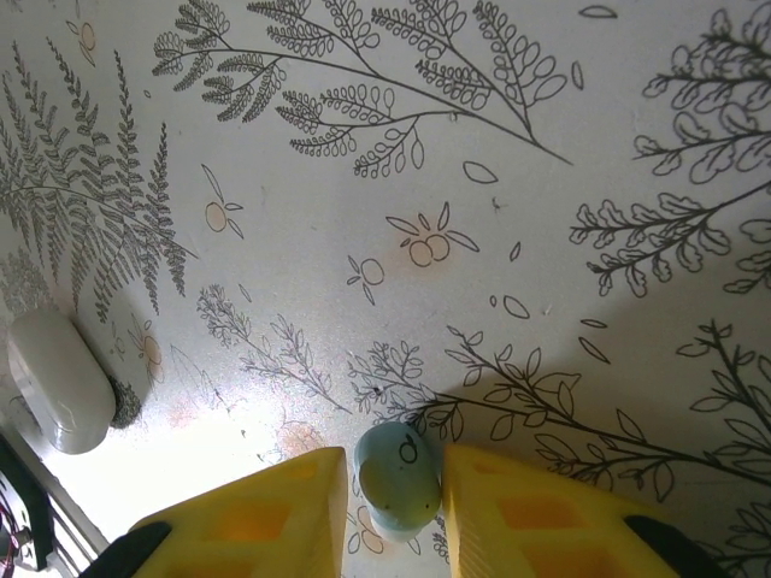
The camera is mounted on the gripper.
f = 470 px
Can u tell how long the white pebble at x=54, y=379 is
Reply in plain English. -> The physical length of the white pebble at x=54, y=379 comes to roughly 2.4 inches.
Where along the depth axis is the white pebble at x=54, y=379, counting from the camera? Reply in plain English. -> The white pebble at x=54, y=379 lies at roughly 7.0 inches from the camera.
